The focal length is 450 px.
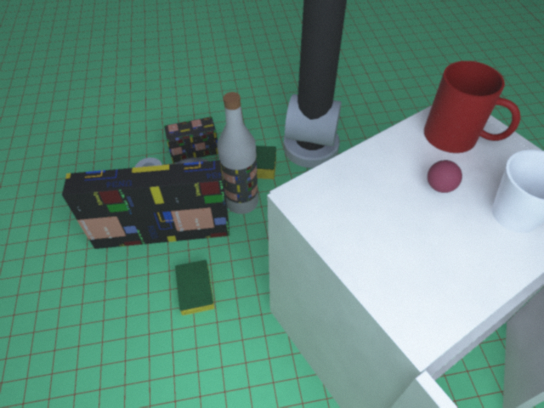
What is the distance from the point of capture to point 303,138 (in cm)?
105.0

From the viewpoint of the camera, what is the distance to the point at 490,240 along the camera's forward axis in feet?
1.776

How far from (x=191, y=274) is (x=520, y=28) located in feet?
4.380

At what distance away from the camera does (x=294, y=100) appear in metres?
1.027

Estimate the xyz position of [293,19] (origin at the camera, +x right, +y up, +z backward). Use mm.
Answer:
(73, 622, -1506)

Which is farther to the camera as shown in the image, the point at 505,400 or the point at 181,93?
the point at 181,93

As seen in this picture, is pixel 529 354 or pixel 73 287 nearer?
pixel 529 354

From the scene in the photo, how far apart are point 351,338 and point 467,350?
0.363 metres

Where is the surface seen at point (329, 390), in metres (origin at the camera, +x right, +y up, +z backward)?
(0.099, -0.322, -0.773)

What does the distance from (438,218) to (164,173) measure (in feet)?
1.645

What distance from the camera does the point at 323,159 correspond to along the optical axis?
1.075 m

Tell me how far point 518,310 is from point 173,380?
0.632 meters

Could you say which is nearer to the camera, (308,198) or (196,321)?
(308,198)

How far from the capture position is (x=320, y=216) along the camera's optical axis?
564 mm

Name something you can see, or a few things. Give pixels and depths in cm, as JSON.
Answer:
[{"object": "box", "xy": [149, 204], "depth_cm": 86.0}, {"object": "cup", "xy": [515, 201], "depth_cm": 50.7}, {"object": "ball", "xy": [444, 176], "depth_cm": 55.5}, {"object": "mug", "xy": [465, 111], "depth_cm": 57.1}]

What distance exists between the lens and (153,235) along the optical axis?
3.097ft

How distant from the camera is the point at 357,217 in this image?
563 mm

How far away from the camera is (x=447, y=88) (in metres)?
0.570
